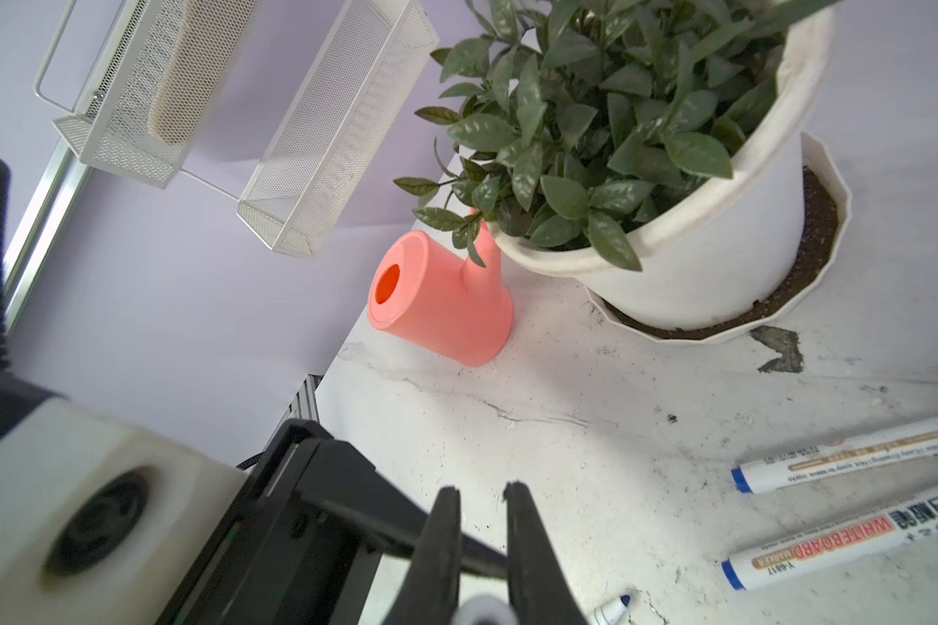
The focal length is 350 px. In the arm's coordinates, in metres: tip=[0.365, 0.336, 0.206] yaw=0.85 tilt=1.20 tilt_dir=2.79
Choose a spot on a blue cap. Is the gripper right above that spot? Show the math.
Blue cap: at (727, 567)
Spot straight below the gripper: (685, 529)
Offset right in the picture ~ 0.019 m
Offset up in the picture ~ -0.017 m
Picture right, in the arm's axes = (cos(yaw), sin(yaw)) = (cos(0.85), sin(0.85)) = (0.660, 0.751)
Picture up, in the arm's axes = (-sin(yaw), cos(yaw)) = (-0.751, 0.660)
Move = offset right * picture right + offset up * picture up = 0.019 * (0.660, 0.751) + (-0.017) * (-0.751, 0.660) = (0.025, 0.003) m
Target = tip + move = (0.365, 0.336) + (0.025, 0.003) = (0.390, 0.339) m
Distance to move = sqrt(0.025**2 + 0.003**2) = 0.025 m
Lined up (within 0.02 m)? 0.025 >= 0.02, so no
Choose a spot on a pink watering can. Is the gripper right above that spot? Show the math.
Pink watering can: at (439, 300)
Spot straight below the gripper: (685, 529)
Offset right in the picture ~ -0.121 m
Offset up in the picture ~ 0.160 m
Picture right, in the arm's axes = (cos(yaw), sin(yaw)) = (cos(0.85), sin(0.85)) = (0.660, 0.751)
Picture up, in the arm's axes = (-sin(yaw), cos(yaw)) = (-0.751, 0.660)
Move = offset right * picture right + offset up * picture up = -0.121 * (0.660, 0.751) + 0.160 * (-0.751, 0.660) = (-0.200, 0.015) m
Target = tip + move = (0.365, 0.336) + (-0.200, 0.015) = (0.165, 0.351) m
Distance to move = sqrt((-0.200)**2 + 0.015**2) = 0.201 m
Lined up (within 0.02 m)? 0.201 >= 0.02, so no
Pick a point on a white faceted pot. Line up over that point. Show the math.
White faceted pot: at (717, 250)
Spot straight below the gripper: (685, 529)
Offset right in the picture ~ 0.072 m
Offset up in the picture ~ 0.098 m
Picture right, in the arm's axes = (cos(yaw), sin(yaw)) = (cos(0.85), sin(0.85)) = (0.660, 0.751)
Picture up, in the arm's axes = (-sin(yaw), cos(yaw)) = (-0.751, 0.660)
Move = offset right * picture right + offset up * picture up = 0.072 * (0.660, 0.751) + 0.098 * (-0.751, 0.660) = (-0.026, 0.119) m
Target = tip + move = (0.365, 0.336) + (-0.026, 0.119) = (0.339, 0.455) m
Distance to move = sqrt((-0.026)**2 + 0.119**2) = 0.122 m
Already lined up (within 0.02 m)? 0.122 >= 0.02, so no
